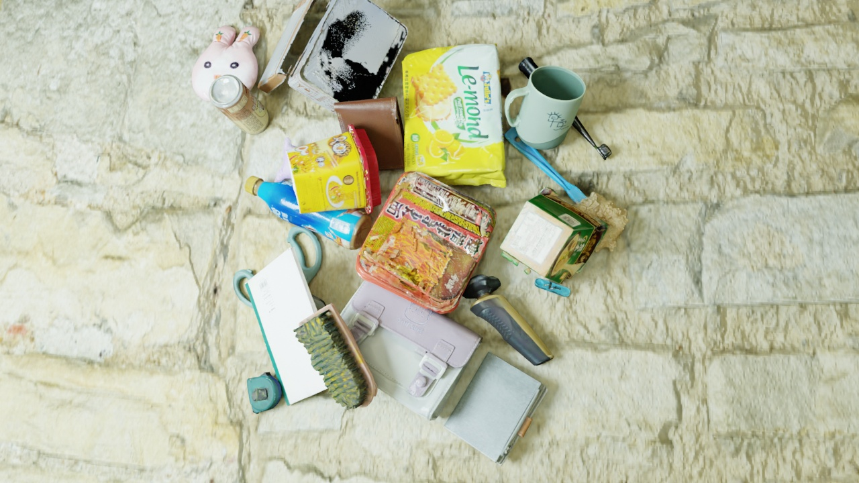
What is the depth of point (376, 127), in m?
0.966
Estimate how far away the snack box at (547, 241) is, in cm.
88.1
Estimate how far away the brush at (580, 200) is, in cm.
95.4
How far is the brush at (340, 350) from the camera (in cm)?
84.1
